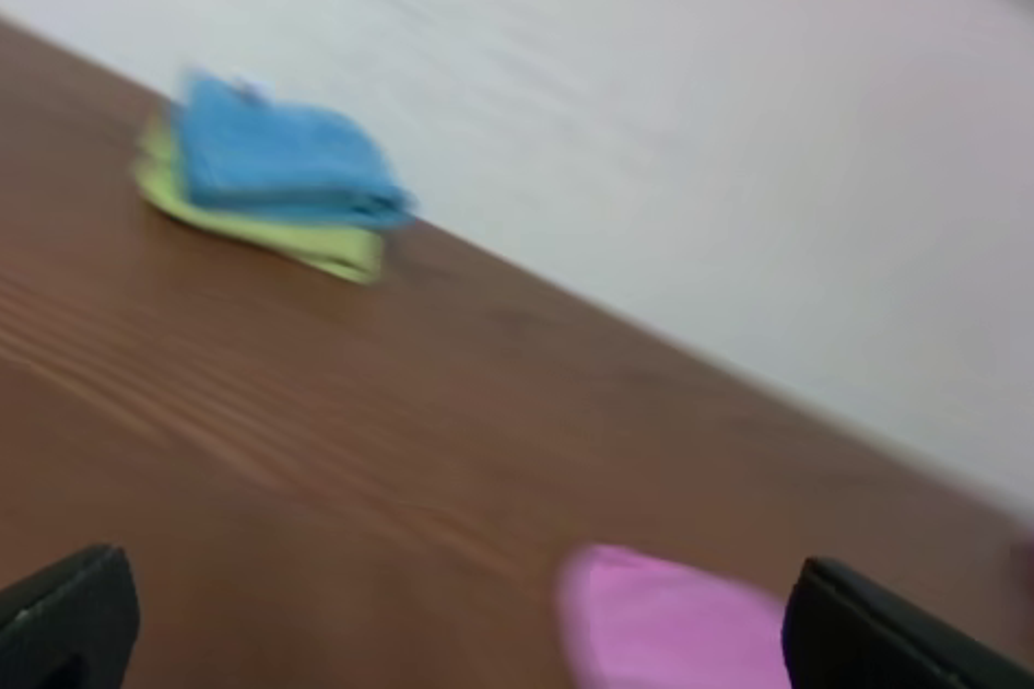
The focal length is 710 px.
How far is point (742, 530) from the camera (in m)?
0.458
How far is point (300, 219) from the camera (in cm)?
47.1
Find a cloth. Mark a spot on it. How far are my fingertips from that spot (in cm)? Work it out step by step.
Where the fingertips would meet: at (450, 586), depth ~ 9.5 cm
Cloth: at (283, 160), depth ~ 46.1 cm
Ahead = object depth - fingertip depth = 46.1 - 9.5 = 36.6 cm
Right of the fingertips ~ -11.3 cm
Down from the fingertips ~ -14.7 cm
Straight-line distance = sqrt(ahead**2 + right**2 + down**2) = sqrt(36.6**2 + (-11.3)**2 + (-14.7)**2) = 41.0 cm
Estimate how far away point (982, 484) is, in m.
0.724
